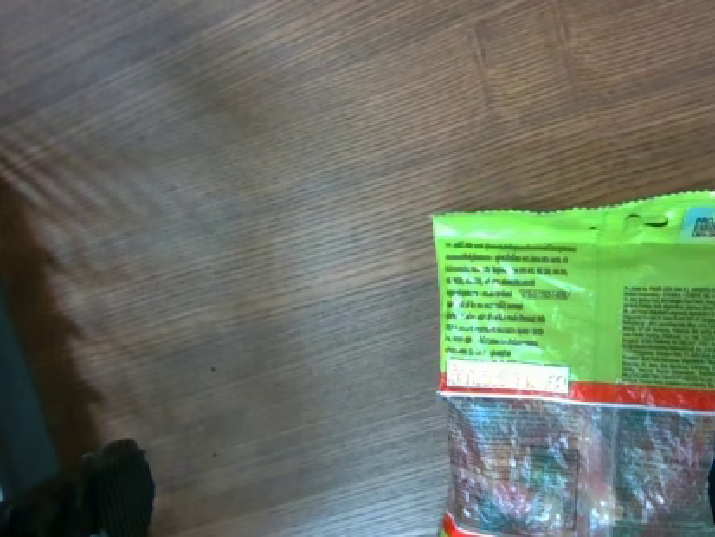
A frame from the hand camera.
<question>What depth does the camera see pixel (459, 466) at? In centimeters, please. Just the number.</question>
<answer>23.5</answer>
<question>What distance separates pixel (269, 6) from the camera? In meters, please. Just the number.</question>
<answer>0.258</answer>
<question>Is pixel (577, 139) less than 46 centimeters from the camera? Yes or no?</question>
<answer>Yes</answer>
